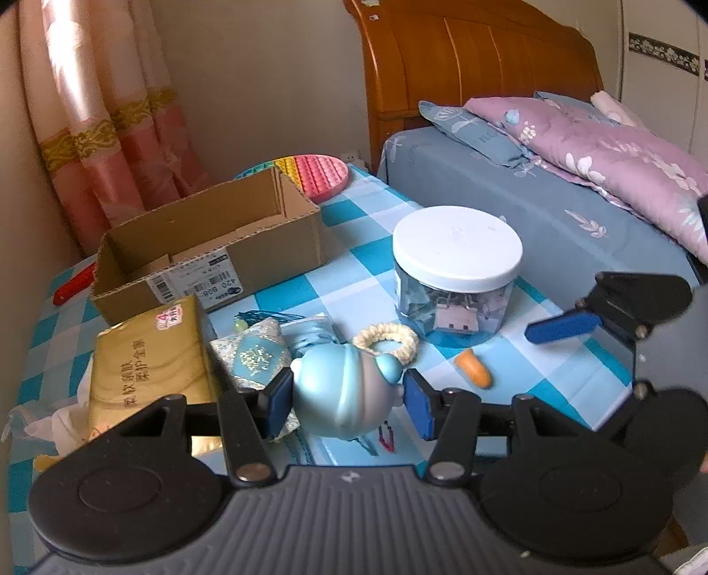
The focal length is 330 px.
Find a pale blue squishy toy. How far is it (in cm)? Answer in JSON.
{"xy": [345, 390], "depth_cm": 12.7}
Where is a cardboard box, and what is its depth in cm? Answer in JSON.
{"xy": [229, 264], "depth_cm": 26.8}
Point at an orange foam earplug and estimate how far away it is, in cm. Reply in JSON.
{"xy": [473, 368], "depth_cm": 21.2}
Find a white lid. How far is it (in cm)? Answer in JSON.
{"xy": [453, 248], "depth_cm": 21.7}
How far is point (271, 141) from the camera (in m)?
1.055
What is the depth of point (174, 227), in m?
0.340
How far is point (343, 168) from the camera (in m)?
0.494
